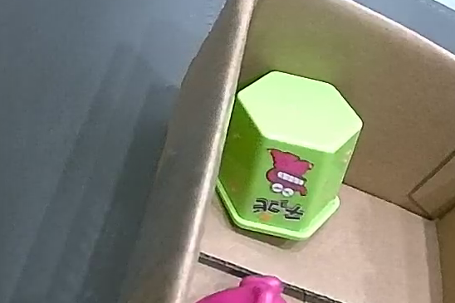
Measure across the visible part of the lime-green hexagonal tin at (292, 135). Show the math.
Actual size: about 6.6 cm
Opposite edges: (269, 234), (306, 78)
Size in the image = sqrt((306 - 269)^2 + (234 - 78)^2) = 160 px
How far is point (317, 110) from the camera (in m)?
0.242
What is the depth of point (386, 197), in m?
0.295
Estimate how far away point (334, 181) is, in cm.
24.9
